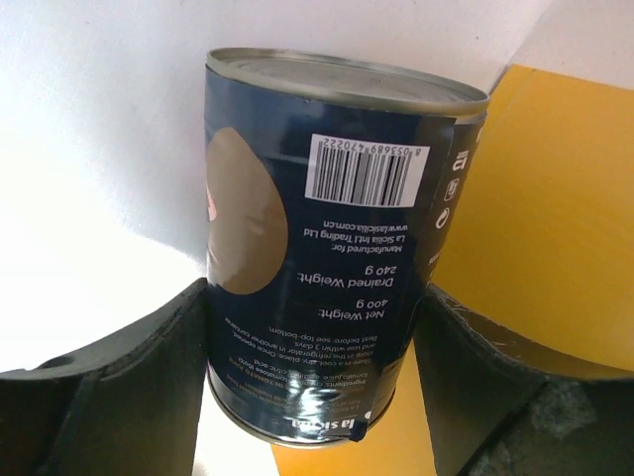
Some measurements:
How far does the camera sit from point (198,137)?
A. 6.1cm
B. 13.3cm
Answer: B.
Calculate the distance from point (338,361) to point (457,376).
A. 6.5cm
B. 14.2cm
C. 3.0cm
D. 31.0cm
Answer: C.
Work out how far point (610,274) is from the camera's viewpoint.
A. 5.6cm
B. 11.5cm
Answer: B.
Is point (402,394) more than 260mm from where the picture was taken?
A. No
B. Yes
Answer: A.
